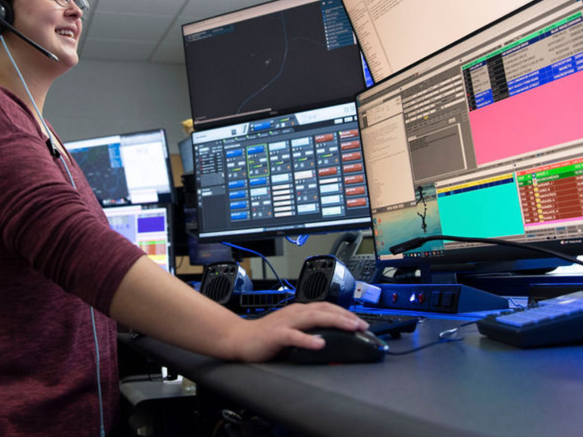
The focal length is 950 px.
real length of the computer mouse located at (338, 347)?
roughly 0.12 metres
Which one is less deep in the scene, the black headset located at (2, 16) or the computer mouse located at (338, 347)?
the computer mouse
